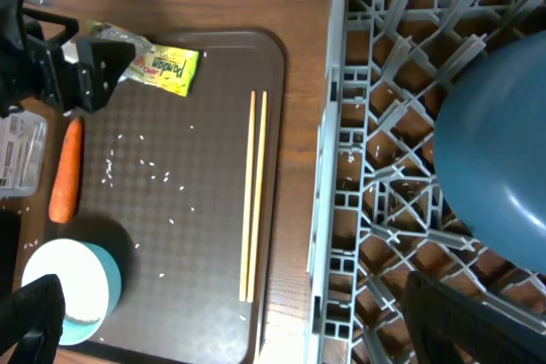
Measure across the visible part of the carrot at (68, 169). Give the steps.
Real size ≈ 13.7 cm
Opposite edges: (59, 223), (77, 118)
Size in the image = √((77 - 59)² + (223 - 118)²) = 107 px
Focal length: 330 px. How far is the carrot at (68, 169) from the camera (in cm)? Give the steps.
Depth = focal length × real size / size in the image = 330 × 13.7 / 107 = 42.3 cm
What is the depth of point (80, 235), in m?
0.429
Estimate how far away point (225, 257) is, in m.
0.381
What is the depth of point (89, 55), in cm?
30.6
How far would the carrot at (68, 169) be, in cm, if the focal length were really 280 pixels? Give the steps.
Depth = focal length × real size / size in the image = 280 × 13.7 / 107 = 35.9 cm
